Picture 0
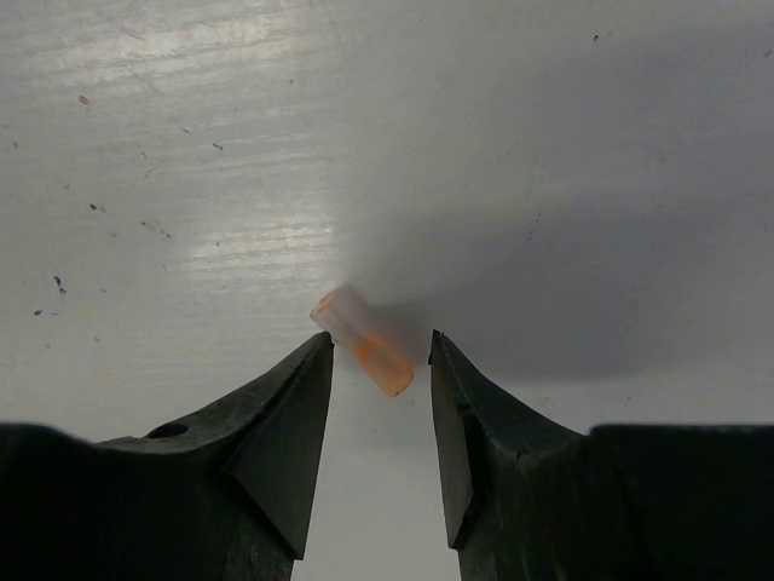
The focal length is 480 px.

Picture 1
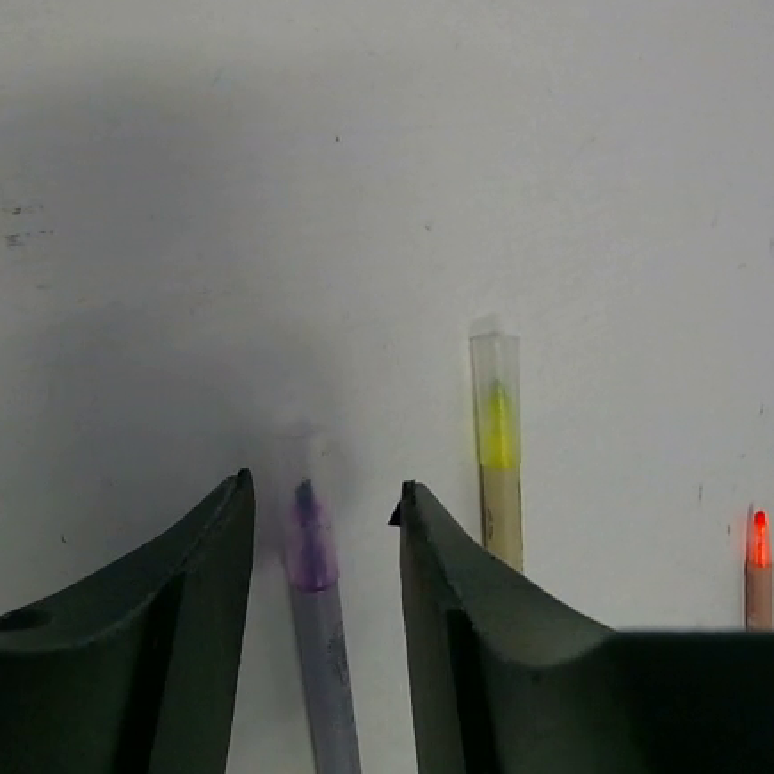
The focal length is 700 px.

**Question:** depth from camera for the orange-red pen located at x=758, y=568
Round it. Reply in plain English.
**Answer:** As far as I can tell, the orange-red pen located at x=758, y=568 is 32cm from the camera.

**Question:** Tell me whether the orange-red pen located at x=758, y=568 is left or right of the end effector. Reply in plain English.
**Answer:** To reach the orange-red pen located at x=758, y=568, the hand has to go right.

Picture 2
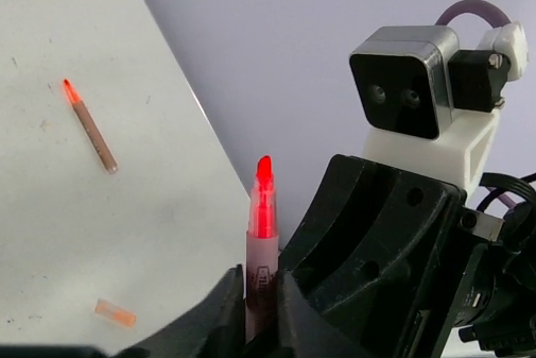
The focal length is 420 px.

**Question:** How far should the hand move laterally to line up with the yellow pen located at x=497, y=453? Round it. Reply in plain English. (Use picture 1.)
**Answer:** The side offset from the fingertips to the yellow pen located at x=497, y=453 works out to 5cm to the right.

